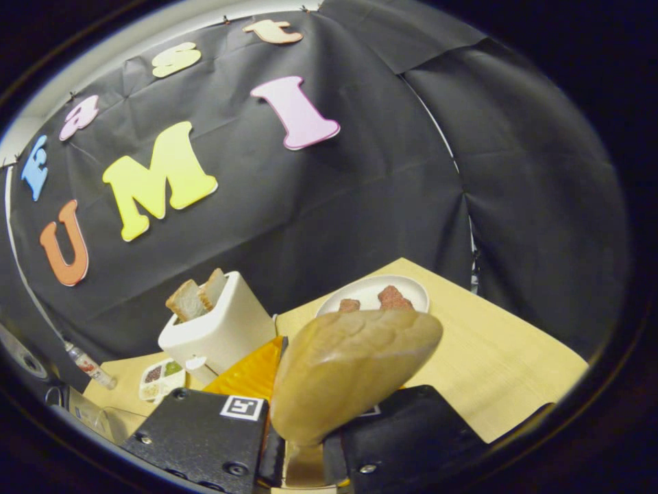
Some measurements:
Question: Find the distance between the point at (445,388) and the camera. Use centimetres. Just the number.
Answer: 17.5

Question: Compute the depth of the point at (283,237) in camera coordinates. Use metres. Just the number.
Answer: 0.561

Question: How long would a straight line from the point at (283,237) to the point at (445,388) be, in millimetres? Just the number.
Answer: 511

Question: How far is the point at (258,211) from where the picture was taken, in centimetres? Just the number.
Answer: 53.5

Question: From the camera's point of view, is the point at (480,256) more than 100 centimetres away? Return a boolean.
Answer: False

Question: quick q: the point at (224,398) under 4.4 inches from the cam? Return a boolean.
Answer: True

